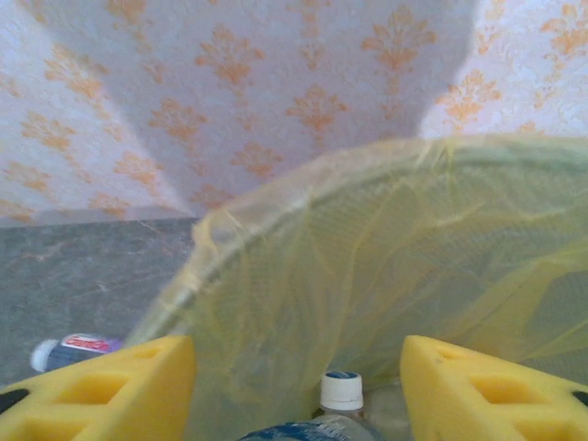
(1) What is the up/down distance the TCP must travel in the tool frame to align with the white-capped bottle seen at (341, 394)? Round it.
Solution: Down: 6 in.
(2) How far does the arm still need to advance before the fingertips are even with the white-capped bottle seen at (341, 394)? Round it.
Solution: About 4 in.
